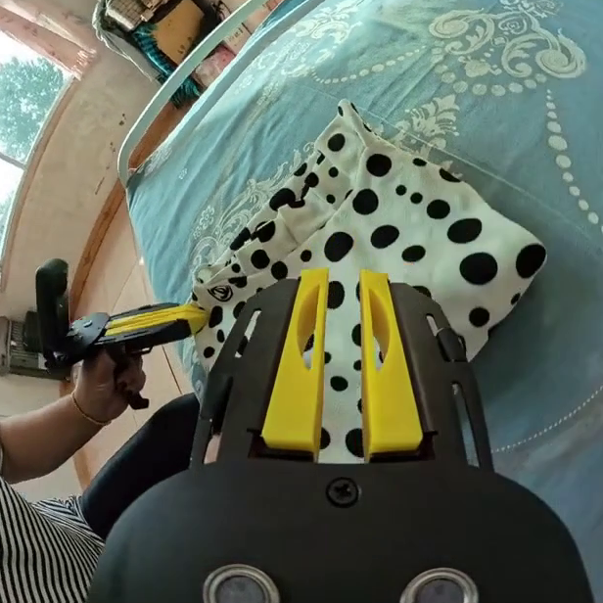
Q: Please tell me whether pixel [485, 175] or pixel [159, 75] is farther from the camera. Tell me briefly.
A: Pixel [159, 75], it's more distant.
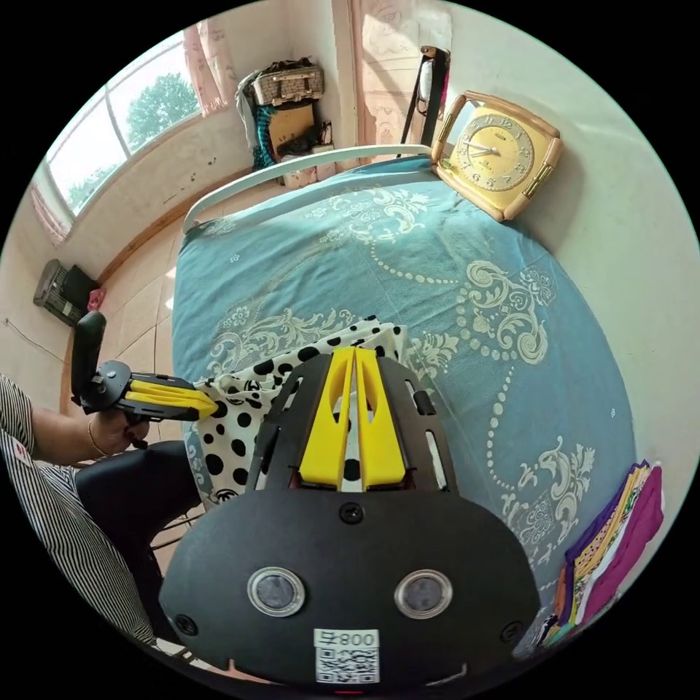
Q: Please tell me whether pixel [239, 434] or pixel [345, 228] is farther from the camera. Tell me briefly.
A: Pixel [345, 228], it's more distant.
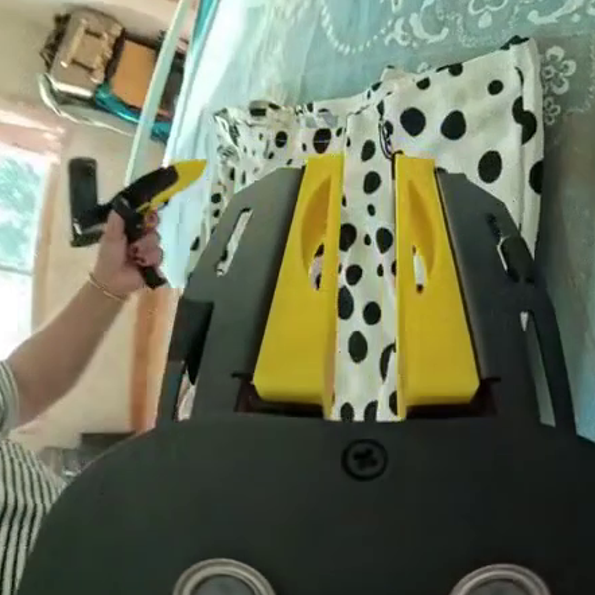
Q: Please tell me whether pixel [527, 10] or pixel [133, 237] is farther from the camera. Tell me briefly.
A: Pixel [133, 237], it's more distant.
